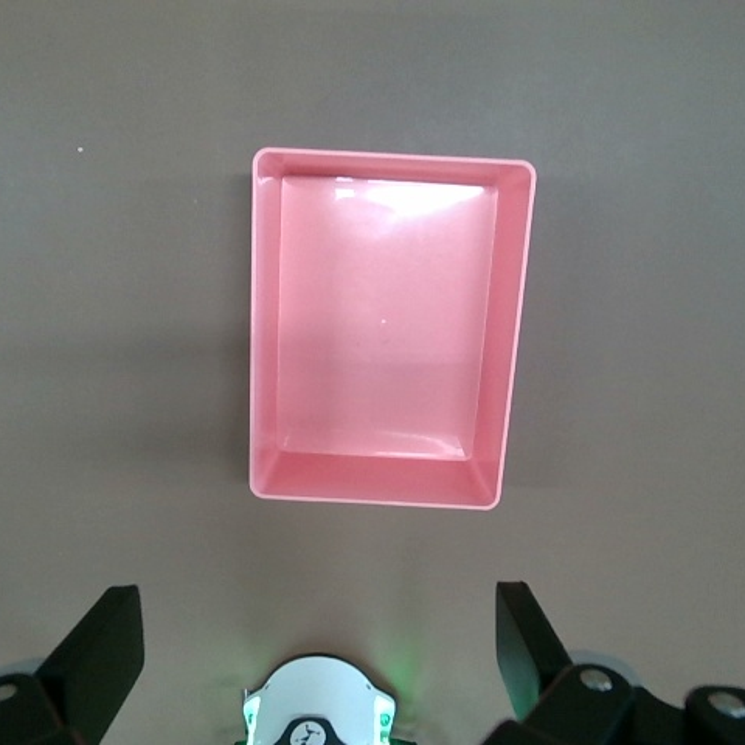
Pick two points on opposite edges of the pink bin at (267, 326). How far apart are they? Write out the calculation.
True size ~ 24.5 cm
Edges: (252, 322), (517, 336)
Size in the image = sqrt((517 - 252)**2 + (336 - 322)**2) = 265 px
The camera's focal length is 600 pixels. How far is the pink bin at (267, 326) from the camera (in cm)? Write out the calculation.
Depth = focal length * true size / size in the image = 600 * 24.5 / 265 = 55.5 cm
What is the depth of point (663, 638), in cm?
72.4
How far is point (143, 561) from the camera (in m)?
0.72
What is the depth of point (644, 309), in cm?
62.5
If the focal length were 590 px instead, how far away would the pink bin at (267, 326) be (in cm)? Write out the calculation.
Depth = focal length * true size / size in the image = 590 * 24.5 / 265 = 54.5 cm
